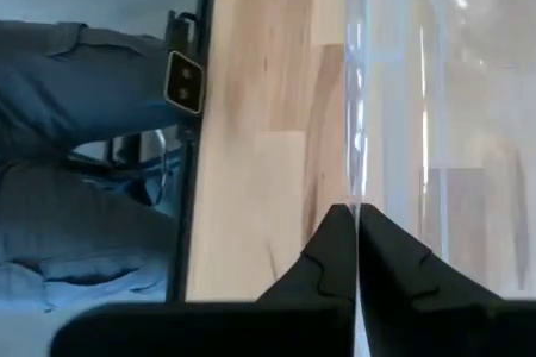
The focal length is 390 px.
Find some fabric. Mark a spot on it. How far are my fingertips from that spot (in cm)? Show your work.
Where the fingertips would meet: pixel (355, 224), depth ≈ 10.9 cm
Fabric: pixel (51, 244), depth ≈ 52.8 cm
Forward = object depth − fingertip depth = 52.8 − 10.9 = 41.9 cm
Right of the fingertips ≈ -37.7 cm
Down from the fingertips ≈ 10.0 cm
Distance = √(forward² + right² + down²) = √(41.9² + (-37.7)² + 10.0²) = 57.2 cm
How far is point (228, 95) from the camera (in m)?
0.333
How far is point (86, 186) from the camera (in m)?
0.591
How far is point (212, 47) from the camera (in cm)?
34.9
